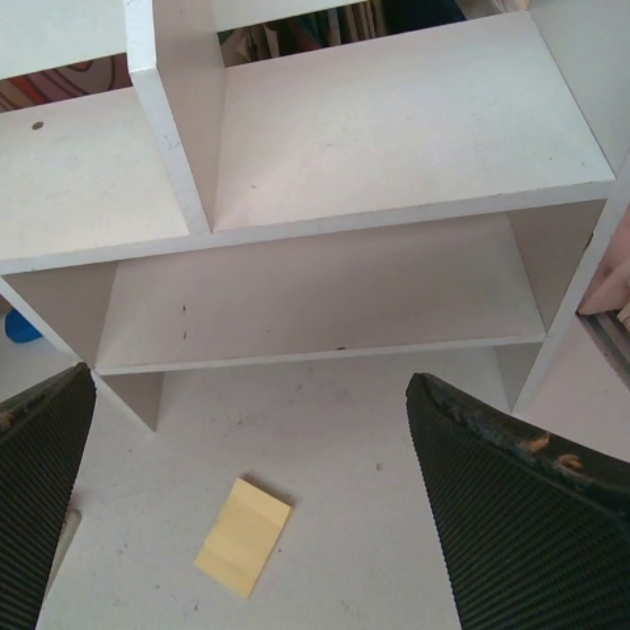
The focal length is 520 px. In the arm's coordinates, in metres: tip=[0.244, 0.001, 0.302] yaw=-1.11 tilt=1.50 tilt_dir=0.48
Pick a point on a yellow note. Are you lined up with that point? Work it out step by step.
Yellow note: at (240, 541)
Where the gripper would land if it went straight down: (343, 570)
Gap right in the image ≈ -0.078 m
Gap up in the image ≈ 0.022 m
Image right, in the arm's axes = (cos(yaw), sin(yaw)) = (cos(-1.11), sin(-1.11)) = (0.445, -0.896)
Image up, in the arm's axes = (-sin(yaw), cos(yaw)) = (0.896, 0.445)
Move = gap right × image right + gap up × image up = -0.078 × (0.445, -0.896) + 0.022 × (0.896, 0.445) = (-0.015, 0.080) m
Target = tip + move = (0.244, 0.001) + (-0.015, 0.080) = (0.229, 0.081) m
Length of the move = √((-0.015)² + 0.080²) = 0.081 m
Lined up (within 0.02 m)? 0.081 ≥ 0.02, so no
